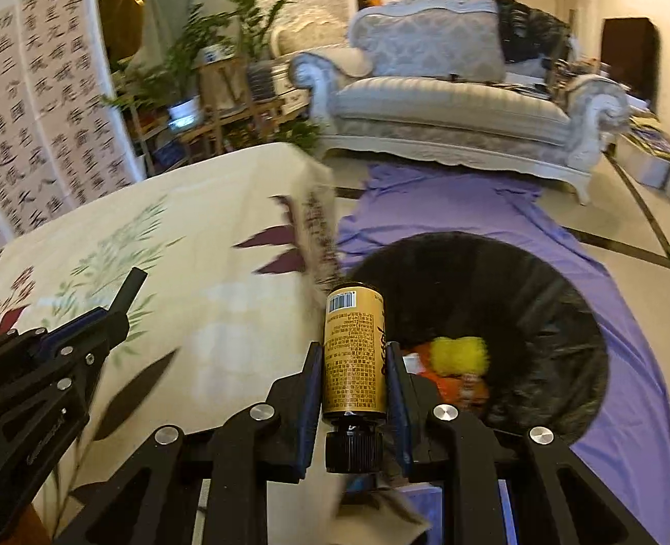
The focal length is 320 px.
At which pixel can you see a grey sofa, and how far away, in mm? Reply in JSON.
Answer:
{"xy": [452, 88], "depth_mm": 1307}

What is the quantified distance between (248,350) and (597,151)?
5.829 ft

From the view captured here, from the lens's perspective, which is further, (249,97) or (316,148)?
(316,148)

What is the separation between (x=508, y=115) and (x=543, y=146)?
0.246 metres

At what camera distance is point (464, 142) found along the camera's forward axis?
144.5 cm

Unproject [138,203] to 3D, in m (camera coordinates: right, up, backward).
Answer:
(-0.285, 0.098, -0.387)

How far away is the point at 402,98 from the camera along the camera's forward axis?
1.421m

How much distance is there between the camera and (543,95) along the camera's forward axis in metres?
1.205

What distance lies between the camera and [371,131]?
163.5 cm

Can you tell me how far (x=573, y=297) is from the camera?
10.18 inches

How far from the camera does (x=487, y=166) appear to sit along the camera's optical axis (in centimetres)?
146.5

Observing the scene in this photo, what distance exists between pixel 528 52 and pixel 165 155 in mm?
2263

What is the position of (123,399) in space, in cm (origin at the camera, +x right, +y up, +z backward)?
(-14.4, -8.4, -16.5)

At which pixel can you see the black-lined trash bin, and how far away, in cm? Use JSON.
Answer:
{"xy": [534, 303], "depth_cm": 29.4}

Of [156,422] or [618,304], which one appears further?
[618,304]

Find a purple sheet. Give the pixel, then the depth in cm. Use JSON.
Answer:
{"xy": [458, 211], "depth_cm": 132.8}

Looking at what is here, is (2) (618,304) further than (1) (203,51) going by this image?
No

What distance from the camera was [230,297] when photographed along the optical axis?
0.721ft

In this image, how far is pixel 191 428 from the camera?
0.495 feet

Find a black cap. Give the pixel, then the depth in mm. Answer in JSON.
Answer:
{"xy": [354, 451], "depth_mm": 92}

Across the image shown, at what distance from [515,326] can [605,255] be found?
1.223 meters
